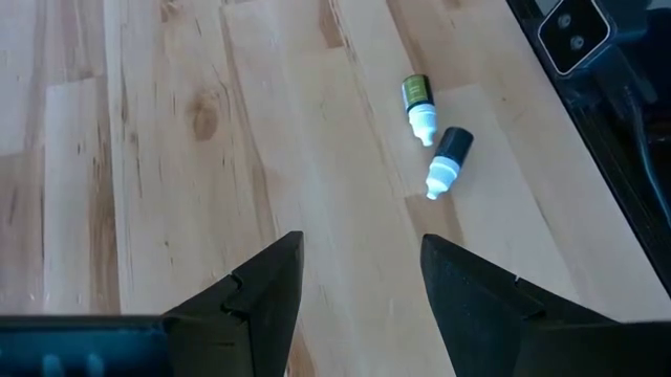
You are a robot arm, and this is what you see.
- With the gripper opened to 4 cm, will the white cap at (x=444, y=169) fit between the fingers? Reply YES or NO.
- YES
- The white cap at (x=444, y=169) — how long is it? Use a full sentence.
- At its longest, the white cap at (x=444, y=169) measures roughly 2.7 cm.
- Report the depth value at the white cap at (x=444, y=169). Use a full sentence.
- The z-distance from the camera to the white cap at (x=444, y=169) is 21.0 cm.
